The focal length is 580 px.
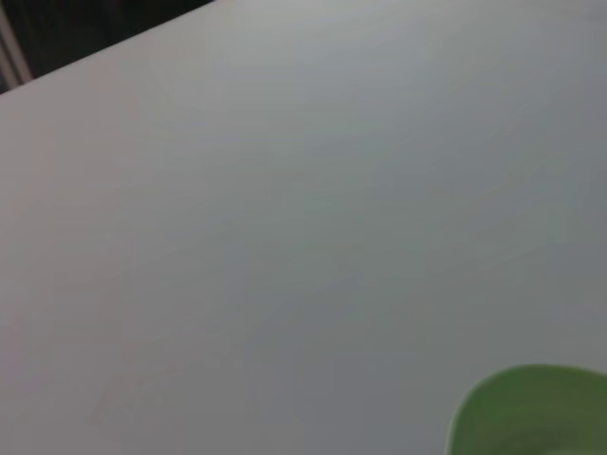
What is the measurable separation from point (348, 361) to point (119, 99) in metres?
0.405

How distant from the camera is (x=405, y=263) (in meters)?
0.440

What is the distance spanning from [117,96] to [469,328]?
1.478 feet

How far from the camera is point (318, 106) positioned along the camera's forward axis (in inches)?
23.05

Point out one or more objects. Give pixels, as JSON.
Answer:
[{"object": "plate", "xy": [531, 412]}]

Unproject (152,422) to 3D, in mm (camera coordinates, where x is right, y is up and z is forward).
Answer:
(-92, -122, 370)

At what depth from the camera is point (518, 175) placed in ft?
1.579

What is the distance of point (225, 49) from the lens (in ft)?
2.267

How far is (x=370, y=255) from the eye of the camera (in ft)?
1.473

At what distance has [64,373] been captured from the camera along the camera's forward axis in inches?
15.76

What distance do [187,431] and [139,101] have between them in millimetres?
387

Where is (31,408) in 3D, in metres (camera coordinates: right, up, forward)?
(-0.173, -0.117, 0.381)

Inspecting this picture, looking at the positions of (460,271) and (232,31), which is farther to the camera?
(232,31)

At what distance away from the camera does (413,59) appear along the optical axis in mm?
625

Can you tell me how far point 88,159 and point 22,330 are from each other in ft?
0.651

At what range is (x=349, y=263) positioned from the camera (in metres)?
0.447

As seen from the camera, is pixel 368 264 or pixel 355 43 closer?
pixel 368 264

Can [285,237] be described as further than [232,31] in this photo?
No
